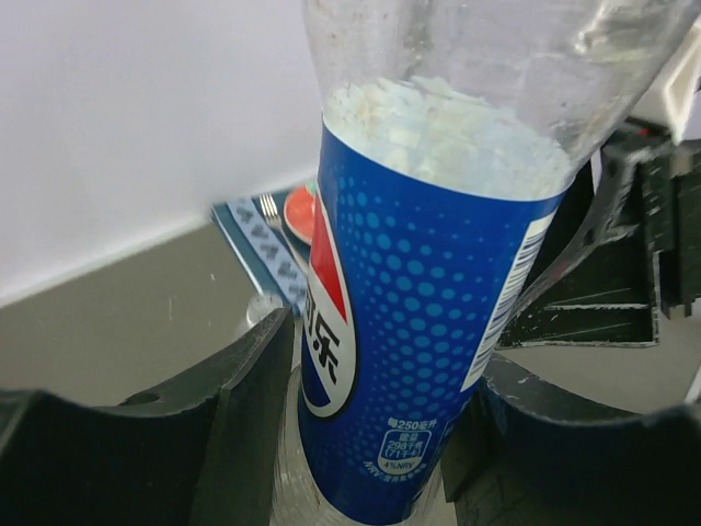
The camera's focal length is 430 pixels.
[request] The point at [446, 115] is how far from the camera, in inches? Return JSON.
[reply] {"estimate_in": 2.2}
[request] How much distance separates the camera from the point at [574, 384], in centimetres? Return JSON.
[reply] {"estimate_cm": 57.7}
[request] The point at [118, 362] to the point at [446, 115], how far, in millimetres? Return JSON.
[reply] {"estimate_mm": 578}
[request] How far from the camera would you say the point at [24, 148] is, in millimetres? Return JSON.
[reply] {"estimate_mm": 522}
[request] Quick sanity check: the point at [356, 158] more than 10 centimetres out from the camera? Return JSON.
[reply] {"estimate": false}
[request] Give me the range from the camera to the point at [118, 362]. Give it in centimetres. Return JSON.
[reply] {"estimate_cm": 52.6}
